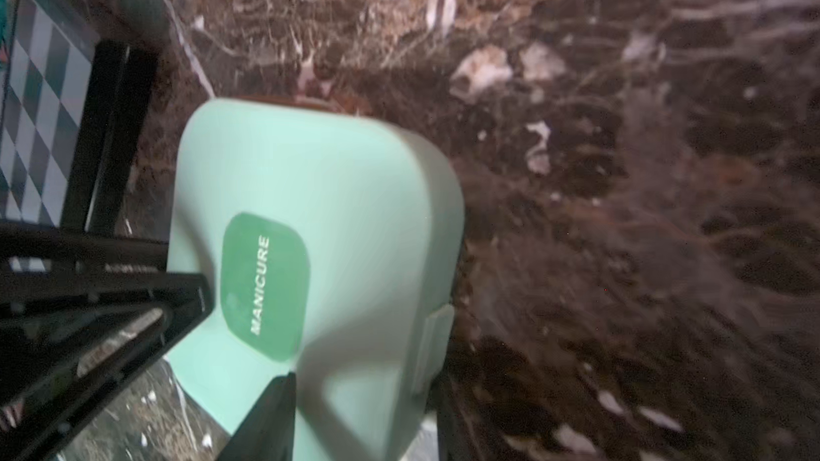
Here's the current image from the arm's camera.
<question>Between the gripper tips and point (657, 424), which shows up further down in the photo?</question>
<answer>In the photo, point (657, 424) appears further down.</answer>
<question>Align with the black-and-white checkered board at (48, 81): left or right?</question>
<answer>Should be left.</answer>
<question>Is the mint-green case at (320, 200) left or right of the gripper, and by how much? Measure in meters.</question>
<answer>Roughly 0.013 m to the left.</answer>
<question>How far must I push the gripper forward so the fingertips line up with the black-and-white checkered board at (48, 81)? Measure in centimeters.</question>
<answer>14.5 cm.</answer>
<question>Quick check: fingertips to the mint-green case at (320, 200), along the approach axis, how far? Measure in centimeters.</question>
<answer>2.0 cm more.</answer>
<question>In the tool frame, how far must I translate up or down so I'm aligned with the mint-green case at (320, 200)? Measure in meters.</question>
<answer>The gripper's vertical error to the mint-green case at (320, 200), expressed in its own frame, is 0.045 m up.</answer>
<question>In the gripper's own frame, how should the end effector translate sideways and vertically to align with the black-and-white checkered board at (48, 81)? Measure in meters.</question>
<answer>It's 0.193 m to the left and 0.055 m up.</answer>
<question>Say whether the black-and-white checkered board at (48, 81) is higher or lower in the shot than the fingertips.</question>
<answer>In the shot, the black-and-white checkered board at (48, 81) appears higher than the fingertips.</answer>
